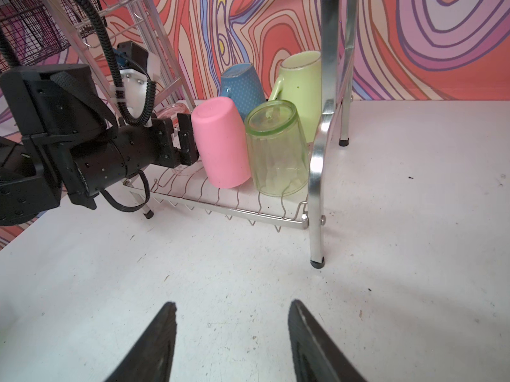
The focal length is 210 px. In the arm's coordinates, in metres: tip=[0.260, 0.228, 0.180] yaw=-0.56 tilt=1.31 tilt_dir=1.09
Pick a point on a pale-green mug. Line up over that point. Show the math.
Pale-green mug: pixel (297, 88)
Where the gripper would land: (276, 379)
Error right in the picture ≈ 0.093 m
Error up in the picture ≈ 0.266 m
Picture right, in the arm's axes = (cos(yaw), sin(yaw)) = (cos(-0.56), sin(-0.56)) = (0.847, -0.531)
Picture up, in the arm's axes = (-sin(yaw), cos(yaw)) = (0.531, 0.847)
Move = error right · picture right + error up · picture up = 0.093 · (0.847, -0.531) + 0.266 · (0.531, 0.847) = (0.220, 0.176) m
Target = tip + move = (0.260, 0.228) + (0.220, 0.176) = (0.480, 0.404) m
Distance to move = √(0.220² + 0.176²) = 0.282 m
Lined up already (within 0.02 m)? 0.282 ≥ 0.02, so no
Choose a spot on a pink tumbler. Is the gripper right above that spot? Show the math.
Pink tumbler: pixel (218, 126)
Where the gripper would land: (276, 379)
Error right in the picture ≈ -0.016 m
Error up in the picture ≈ 0.207 m
Picture right, in the arm's axes = (cos(yaw), sin(yaw)) = (cos(-0.56), sin(-0.56)) = (0.847, -0.531)
Picture up, in the arm's axes = (-sin(yaw), cos(yaw)) = (0.531, 0.847)
Move = error right · picture right + error up · picture up = -0.016 · (0.847, -0.531) + 0.207 · (0.531, 0.847) = (0.096, 0.184) m
Target = tip + move = (0.260, 0.228) + (0.096, 0.184) = (0.356, 0.412) m
Distance to move = √(0.096² + 0.184²) = 0.208 m
Lined up (within 0.02 m)? 0.208 ≥ 0.02, so no
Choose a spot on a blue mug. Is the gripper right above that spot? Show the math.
Blue mug: pixel (242, 86)
Where the gripper would land: (276, 379)
Error right in the picture ≈ 0.020 m, after correcting for the viewing angle (in raw pixels, the point is left of the landing spot)
Error up in the picture ≈ 0.311 m
Picture right, in the arm's axes = (cos(yaw), sin(yaw)) = (cos(-0.56), sin(-0.56)) = (0.847, -0.531)
Picture up, in the arm's axes = (-sin(yaw), cos(yaw)) = (0.531, 0.847)
Move = error right · picture right + error up · picture up = 0.020 · (0.847, -0.531) + 0.311 · (0.531, 0.847) = (0.182, 0.253) m
Target = tip + move = (0.260, 0.228) + (0.182, 0.253) = (0.442, 0.481) m
Distance to move = √(0.182² + 0.253²) = 0.312 m
Lined up (within 0.02 m)? 0.312 ≥ 0.02, so no
